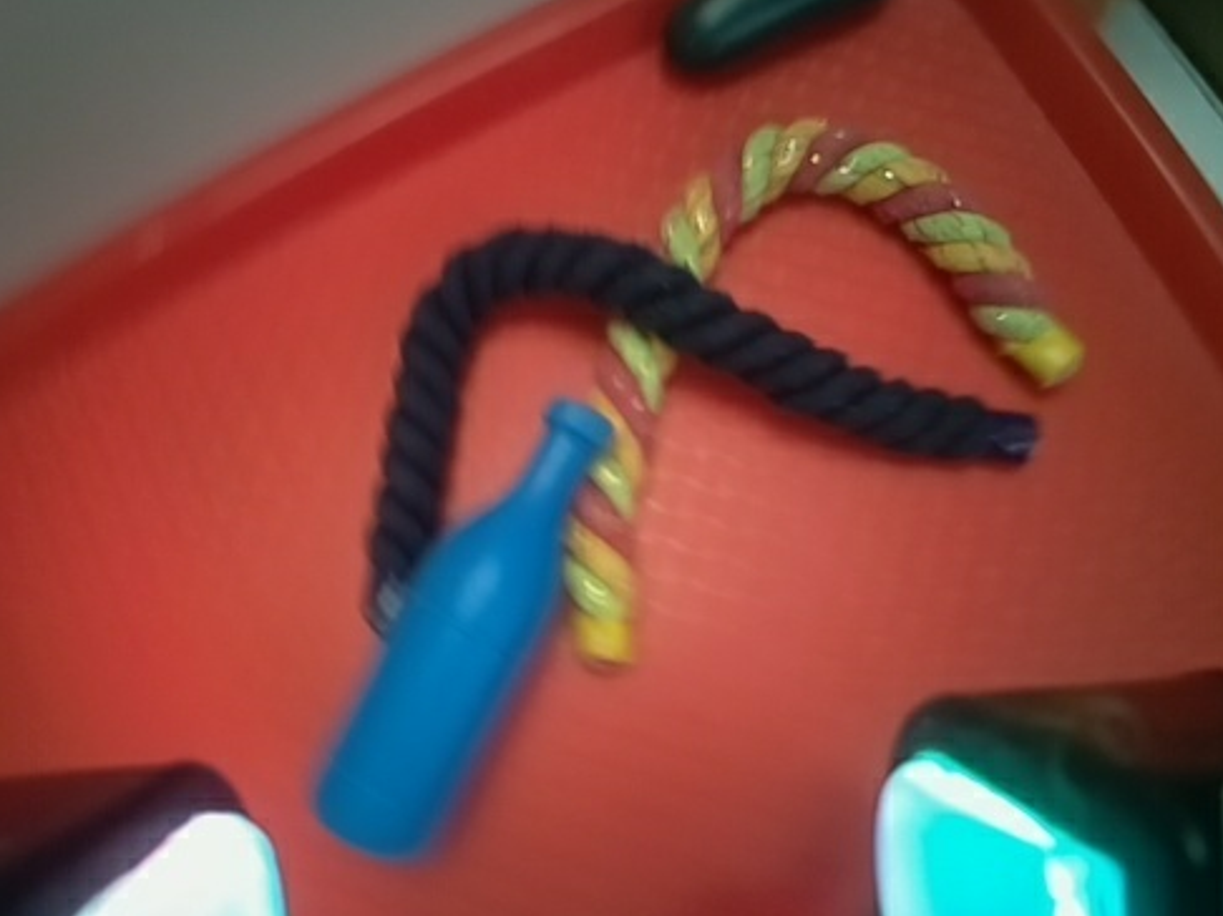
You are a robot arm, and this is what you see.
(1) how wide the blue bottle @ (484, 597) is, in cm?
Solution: Just about 3 cm.
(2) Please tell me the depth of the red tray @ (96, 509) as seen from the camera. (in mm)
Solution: The depth is 212 mm.
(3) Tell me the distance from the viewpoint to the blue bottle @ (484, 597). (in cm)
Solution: Roughly 18 cm.
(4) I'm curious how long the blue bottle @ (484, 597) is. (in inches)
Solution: Estimated 4 in.
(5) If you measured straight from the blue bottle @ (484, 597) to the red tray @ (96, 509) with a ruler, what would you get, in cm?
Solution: My estimate is 11 cm.
